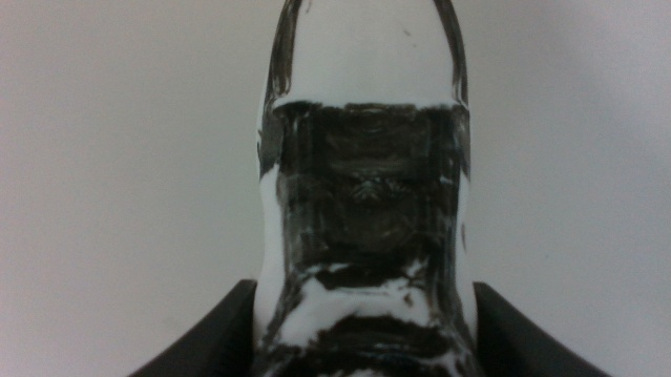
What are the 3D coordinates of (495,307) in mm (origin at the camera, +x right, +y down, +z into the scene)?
(33, 25, 99)

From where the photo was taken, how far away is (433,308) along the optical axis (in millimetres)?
85

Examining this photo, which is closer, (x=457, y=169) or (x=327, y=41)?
(x=327, y=41)

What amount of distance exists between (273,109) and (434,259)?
46mm

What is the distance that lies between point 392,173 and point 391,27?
32 millimetres

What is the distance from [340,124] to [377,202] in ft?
0.057

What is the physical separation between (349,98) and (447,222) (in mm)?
69

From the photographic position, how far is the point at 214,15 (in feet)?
0.537

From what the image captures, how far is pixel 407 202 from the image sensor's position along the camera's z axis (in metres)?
0.091

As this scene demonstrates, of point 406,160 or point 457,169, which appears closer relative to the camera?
point 406,160

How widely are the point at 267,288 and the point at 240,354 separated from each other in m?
0.014

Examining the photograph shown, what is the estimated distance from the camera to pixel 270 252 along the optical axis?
0.335 feet

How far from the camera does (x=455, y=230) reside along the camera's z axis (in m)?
0.159

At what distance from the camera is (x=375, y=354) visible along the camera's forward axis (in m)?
0.082

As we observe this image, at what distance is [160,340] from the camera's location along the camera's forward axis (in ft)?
0.562

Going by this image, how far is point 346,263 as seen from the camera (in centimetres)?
8.8

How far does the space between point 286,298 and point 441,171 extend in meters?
0.039

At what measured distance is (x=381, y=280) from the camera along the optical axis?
0.087 metres

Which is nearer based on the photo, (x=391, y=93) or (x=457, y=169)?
(x=391, y=93)

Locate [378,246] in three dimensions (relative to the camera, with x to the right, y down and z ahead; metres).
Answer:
(0.008, 0.011, 0.088)

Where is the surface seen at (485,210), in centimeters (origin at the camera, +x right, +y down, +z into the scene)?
(5.4, 0.8, 17.0)
